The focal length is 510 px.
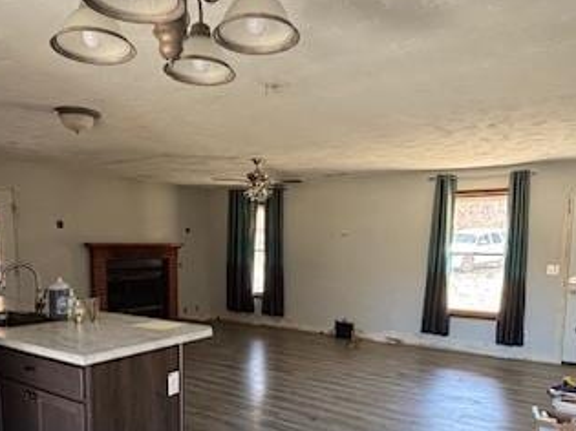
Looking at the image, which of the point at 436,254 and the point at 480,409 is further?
the point at 436,254

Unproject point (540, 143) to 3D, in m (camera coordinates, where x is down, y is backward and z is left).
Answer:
(-0.61, -4.96, -2.32)

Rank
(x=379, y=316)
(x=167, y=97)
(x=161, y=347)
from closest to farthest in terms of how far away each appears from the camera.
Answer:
(x=161, y=347), (x=167, y=97), (x=379, y=316)

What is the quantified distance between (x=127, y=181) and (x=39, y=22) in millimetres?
5461

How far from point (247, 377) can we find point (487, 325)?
10.8 ft

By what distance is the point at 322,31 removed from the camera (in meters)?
2.46

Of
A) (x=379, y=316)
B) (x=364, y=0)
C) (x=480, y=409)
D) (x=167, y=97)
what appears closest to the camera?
(x=364, y=0)

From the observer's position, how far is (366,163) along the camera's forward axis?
20.4 feet

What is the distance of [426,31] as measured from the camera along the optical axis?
2.47 m

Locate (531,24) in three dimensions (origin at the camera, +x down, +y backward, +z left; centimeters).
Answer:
(-79, -240, -104)

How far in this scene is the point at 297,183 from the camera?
8.09 m

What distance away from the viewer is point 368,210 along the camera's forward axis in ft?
24.6

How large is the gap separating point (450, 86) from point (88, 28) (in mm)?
2304

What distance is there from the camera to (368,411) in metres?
4.12

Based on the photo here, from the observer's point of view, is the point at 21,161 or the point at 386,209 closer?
the point at 21,161

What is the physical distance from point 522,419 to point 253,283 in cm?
524

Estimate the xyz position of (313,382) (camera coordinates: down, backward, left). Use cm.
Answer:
(175, -500, -26)

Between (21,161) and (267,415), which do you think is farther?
(21,161)

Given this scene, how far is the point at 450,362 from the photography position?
5.97 metres

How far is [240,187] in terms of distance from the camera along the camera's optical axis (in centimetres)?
843

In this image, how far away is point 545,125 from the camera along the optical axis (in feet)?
13.8

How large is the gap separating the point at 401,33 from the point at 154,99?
1747 mm

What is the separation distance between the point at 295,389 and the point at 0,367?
2.83 metres
